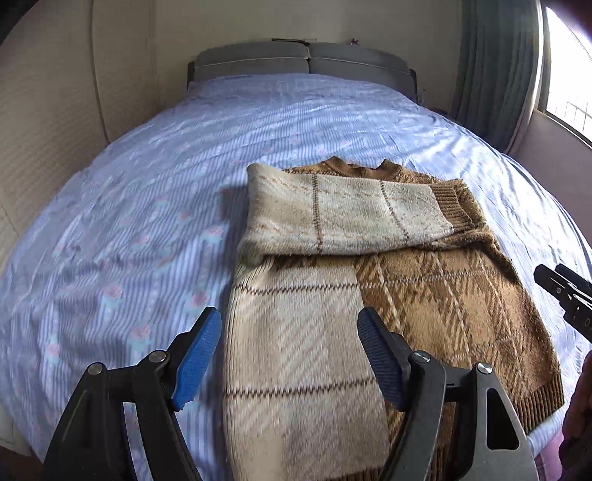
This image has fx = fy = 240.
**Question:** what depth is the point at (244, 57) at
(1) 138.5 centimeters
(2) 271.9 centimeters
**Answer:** 1

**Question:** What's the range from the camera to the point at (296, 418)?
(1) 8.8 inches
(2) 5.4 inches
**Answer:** 2

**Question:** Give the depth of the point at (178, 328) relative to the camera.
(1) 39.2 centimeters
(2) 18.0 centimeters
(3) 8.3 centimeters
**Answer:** 2

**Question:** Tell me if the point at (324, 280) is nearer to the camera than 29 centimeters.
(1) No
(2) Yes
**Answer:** 2

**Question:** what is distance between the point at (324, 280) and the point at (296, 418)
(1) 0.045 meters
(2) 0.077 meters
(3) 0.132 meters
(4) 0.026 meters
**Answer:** 3

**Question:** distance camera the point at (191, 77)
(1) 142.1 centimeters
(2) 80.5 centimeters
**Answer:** 1

